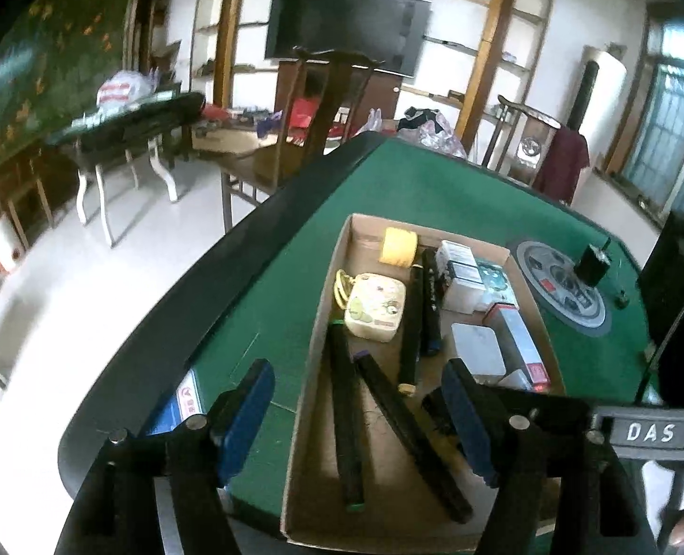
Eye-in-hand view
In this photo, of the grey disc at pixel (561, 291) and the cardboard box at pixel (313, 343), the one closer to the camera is the cardboard box.
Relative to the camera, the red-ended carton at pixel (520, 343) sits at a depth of 21.1 cm.
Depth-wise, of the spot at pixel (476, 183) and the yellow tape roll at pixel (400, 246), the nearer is the yellow tape roll at pixel (400, 246).
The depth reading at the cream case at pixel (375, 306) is 23.0 cm.
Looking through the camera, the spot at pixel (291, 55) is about 178.2 cm away.
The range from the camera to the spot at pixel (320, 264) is 29.1 cm.
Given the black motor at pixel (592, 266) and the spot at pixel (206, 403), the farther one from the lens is the black motor at pixel (592, 266).
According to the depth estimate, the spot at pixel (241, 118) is 208.0 cm from the camera.
